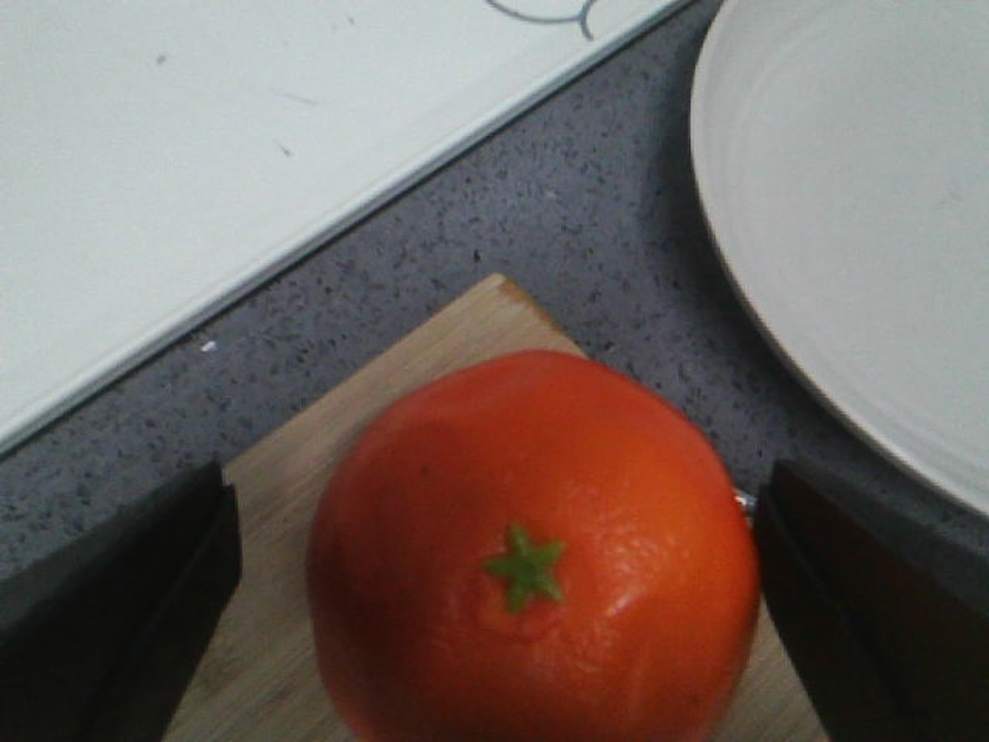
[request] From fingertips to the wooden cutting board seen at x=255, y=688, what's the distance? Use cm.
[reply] It measures 5.7 centimetres.
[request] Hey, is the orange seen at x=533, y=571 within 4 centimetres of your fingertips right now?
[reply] yes
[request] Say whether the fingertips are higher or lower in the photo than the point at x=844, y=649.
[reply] In the photo, the fingertips appear higher than the point at x=844, y=649.
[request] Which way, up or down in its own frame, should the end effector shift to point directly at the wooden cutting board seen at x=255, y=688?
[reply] The gripper should go down.
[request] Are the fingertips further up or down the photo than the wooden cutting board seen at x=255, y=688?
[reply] In the photo, the fingertips appear further up.
